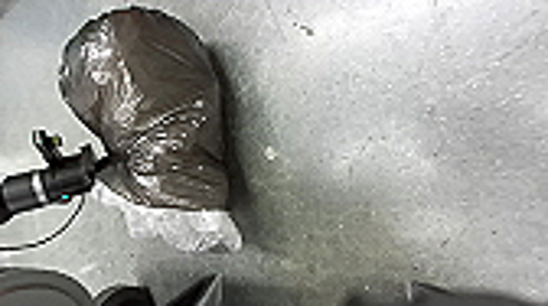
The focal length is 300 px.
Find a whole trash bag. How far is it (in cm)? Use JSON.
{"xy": [138, 83], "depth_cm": 35.8}
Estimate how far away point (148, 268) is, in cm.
65.8
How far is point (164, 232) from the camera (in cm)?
44.5
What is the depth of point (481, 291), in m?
0.314
